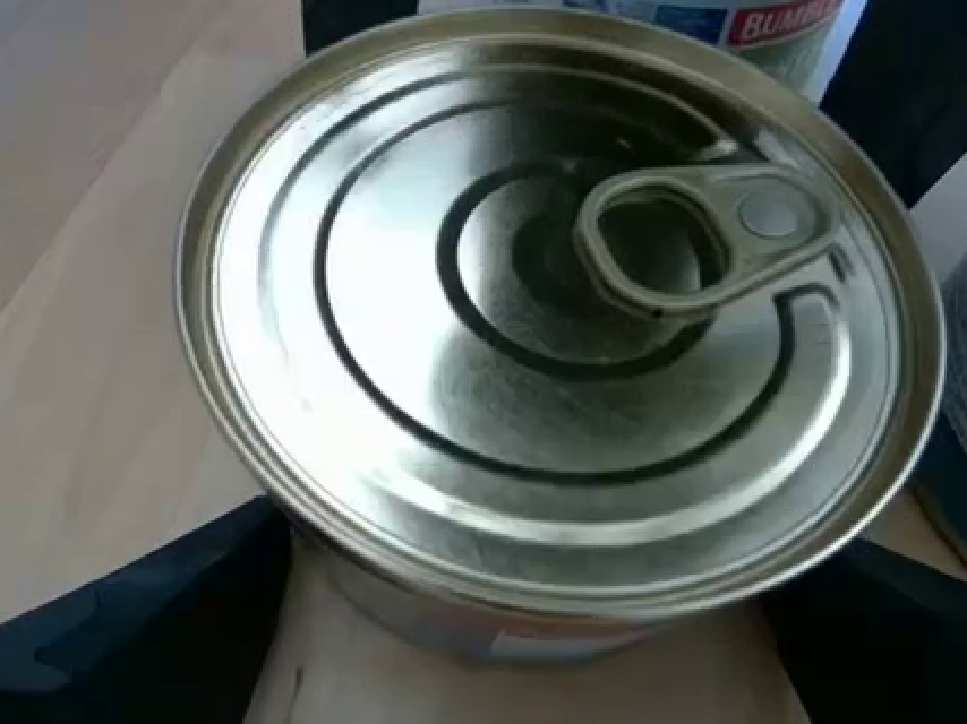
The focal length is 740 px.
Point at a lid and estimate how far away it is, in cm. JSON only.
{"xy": [565, 324], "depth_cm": 8.2}
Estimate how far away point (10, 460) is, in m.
0.115
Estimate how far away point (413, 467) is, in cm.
7.3
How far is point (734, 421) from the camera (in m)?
0.077
